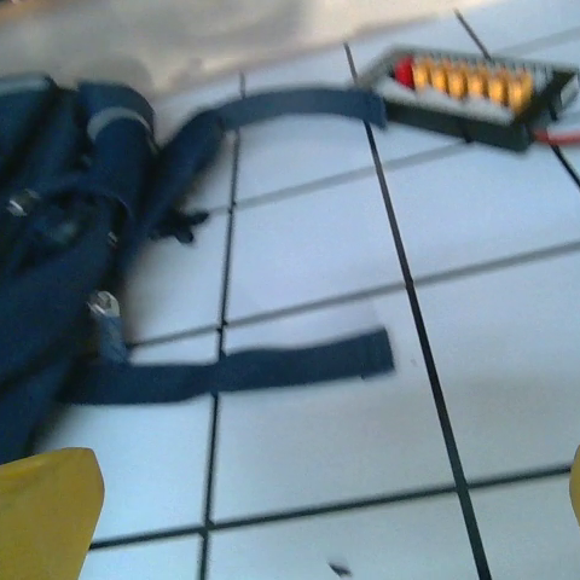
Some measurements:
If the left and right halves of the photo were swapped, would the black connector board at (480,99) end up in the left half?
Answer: yes
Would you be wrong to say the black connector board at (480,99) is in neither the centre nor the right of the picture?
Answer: yes
